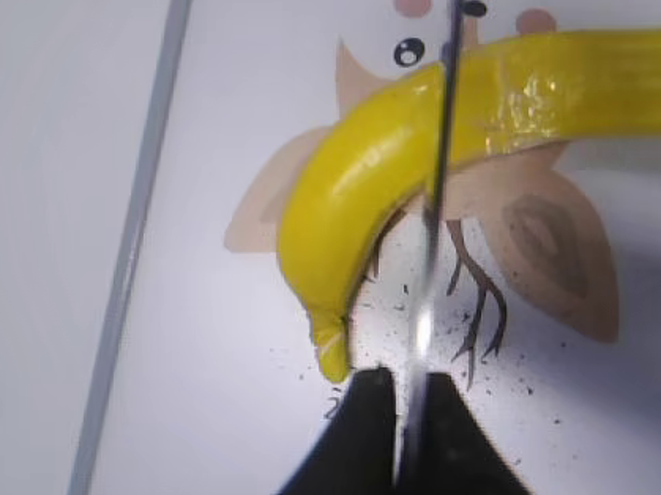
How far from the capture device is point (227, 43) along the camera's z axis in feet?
0.92

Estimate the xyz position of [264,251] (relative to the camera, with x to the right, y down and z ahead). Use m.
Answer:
(-0.024, 0.001, 0.282)

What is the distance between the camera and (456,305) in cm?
26.4

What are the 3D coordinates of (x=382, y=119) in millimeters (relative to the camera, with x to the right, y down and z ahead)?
(16, -39, 235)

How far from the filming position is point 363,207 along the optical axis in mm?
241

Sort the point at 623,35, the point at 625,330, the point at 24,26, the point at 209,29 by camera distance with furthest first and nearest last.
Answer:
the point at 24,26, the point at 209,29, the point at 625,330, the point at 623,35

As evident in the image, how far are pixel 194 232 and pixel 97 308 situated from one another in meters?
0.05

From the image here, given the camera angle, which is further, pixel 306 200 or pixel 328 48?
pixel 328 48

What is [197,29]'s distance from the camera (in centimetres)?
28.2

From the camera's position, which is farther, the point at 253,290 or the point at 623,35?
the point at 253,290

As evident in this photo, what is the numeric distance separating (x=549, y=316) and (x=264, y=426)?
0.11 meters

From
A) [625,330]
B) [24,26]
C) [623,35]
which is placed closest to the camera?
[623,35]

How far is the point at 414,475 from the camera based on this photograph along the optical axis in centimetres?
10.3

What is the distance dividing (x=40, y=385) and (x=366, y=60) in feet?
0.58

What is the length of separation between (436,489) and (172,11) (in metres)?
0.24

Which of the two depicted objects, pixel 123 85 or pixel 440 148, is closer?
pixel 440 148

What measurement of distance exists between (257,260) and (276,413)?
0.183ft

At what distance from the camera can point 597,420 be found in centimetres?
25.6

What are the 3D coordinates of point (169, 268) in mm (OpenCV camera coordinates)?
(-59, 8, 291)

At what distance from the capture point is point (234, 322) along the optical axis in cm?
28.6

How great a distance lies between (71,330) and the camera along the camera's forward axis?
306mm

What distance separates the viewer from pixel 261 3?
0.28 meters

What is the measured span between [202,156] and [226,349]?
0.07 m
